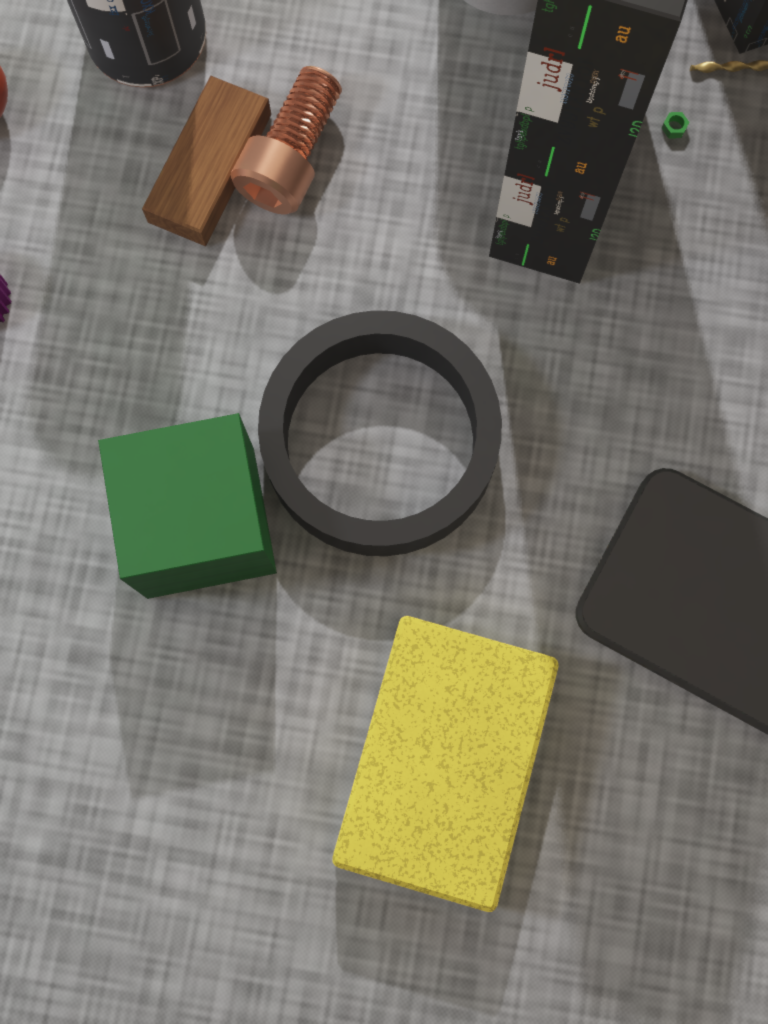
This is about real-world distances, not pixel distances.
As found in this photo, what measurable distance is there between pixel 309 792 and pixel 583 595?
0.13 m

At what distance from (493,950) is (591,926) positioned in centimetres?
3.8

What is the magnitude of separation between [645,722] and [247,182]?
27.0 cm

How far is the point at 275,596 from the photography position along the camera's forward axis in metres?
0.50

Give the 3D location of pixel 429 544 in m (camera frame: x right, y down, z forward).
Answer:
(0.018, 0.013, 0.499)

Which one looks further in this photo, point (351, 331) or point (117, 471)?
point (351, 331)

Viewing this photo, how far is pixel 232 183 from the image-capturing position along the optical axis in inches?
20.77

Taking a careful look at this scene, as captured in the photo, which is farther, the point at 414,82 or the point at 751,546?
the point at 414,82

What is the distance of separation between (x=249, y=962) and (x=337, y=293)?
269mm

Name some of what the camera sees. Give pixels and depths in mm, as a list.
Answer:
- sponge [446,764]: 458 mm

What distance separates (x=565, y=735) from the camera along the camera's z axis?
1.595 feet

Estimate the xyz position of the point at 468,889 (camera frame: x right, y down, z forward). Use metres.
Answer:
(0.030, 0.136, 0.449)

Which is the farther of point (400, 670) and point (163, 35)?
point (163, 35)

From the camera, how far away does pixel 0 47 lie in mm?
549

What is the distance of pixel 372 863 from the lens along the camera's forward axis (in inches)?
17.77

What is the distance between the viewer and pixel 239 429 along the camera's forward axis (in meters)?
0.46

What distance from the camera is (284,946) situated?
471 millimetres

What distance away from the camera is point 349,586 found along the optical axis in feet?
1.64
